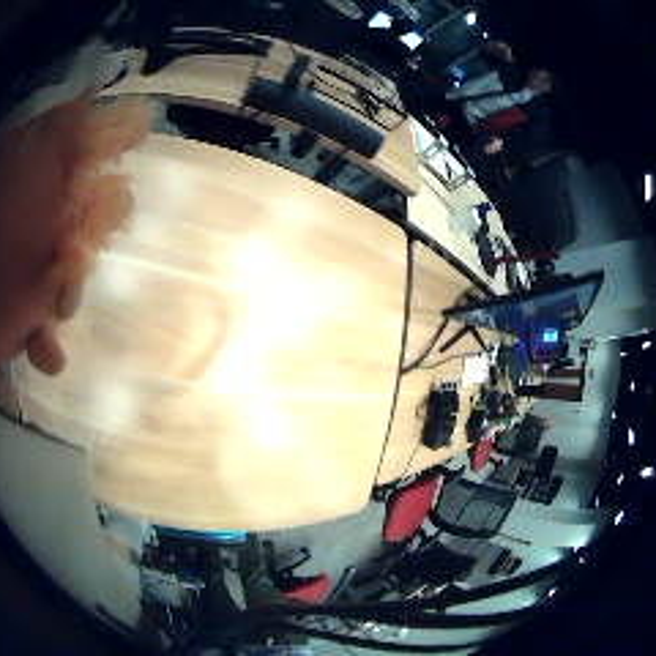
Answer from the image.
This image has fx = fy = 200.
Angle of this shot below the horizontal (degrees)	61 deg
